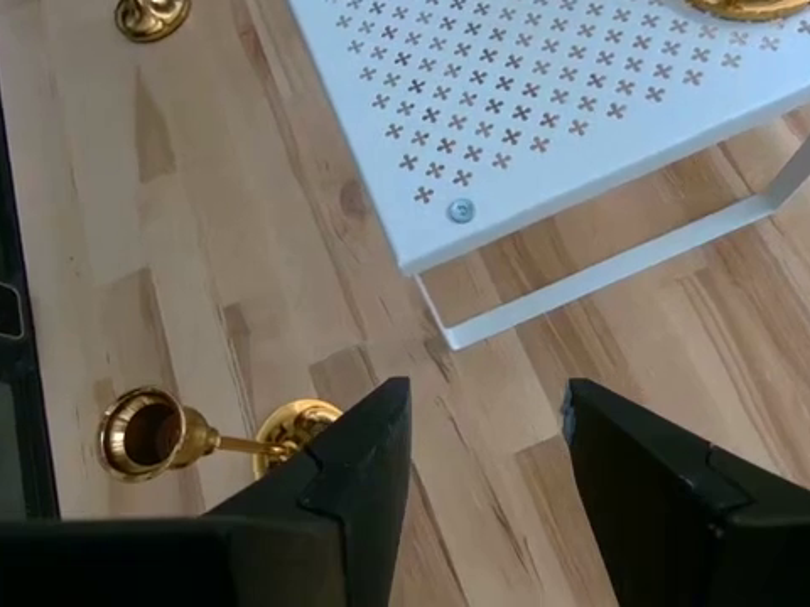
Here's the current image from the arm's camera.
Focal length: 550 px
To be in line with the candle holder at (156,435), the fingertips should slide 117 mm left.
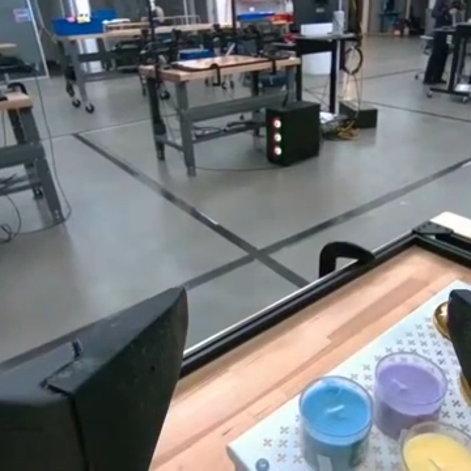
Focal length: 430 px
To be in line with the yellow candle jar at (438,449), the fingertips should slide 91 mm right.
